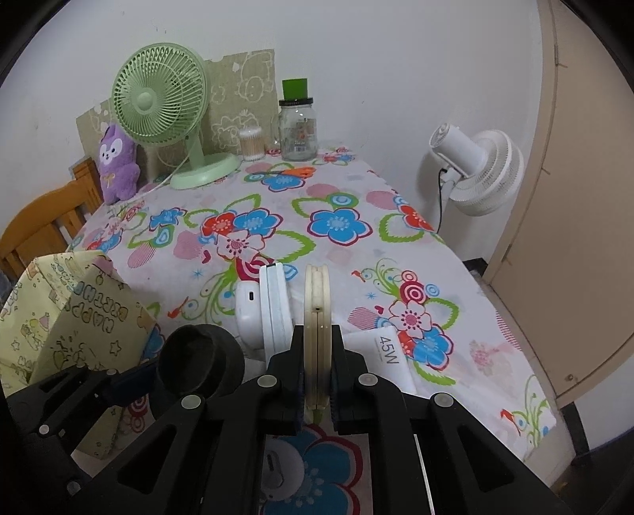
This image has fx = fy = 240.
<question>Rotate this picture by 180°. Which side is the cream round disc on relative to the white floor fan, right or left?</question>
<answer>right</answer>
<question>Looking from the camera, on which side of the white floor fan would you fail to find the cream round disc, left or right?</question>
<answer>right</answer>
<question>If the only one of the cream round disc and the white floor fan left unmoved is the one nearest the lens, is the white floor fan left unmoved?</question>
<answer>no</answer>
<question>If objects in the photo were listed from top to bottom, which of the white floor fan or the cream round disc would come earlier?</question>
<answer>the white floor fan</answer>
